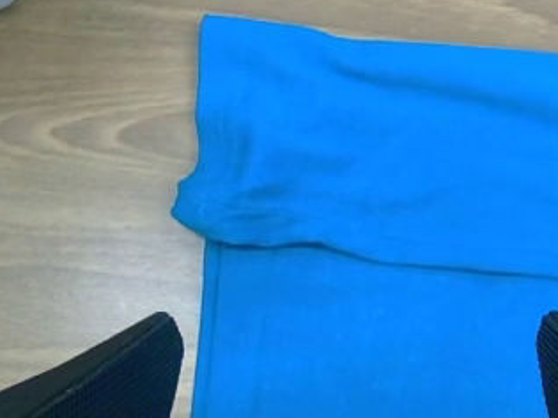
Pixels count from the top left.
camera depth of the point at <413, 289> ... 11.4 in.
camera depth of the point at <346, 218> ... 11.6 in.
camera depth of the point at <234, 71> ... 12.0 in.
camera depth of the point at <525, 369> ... 11.1 in.
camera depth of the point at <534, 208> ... 11.6 in.
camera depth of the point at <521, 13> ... 12.4 in.
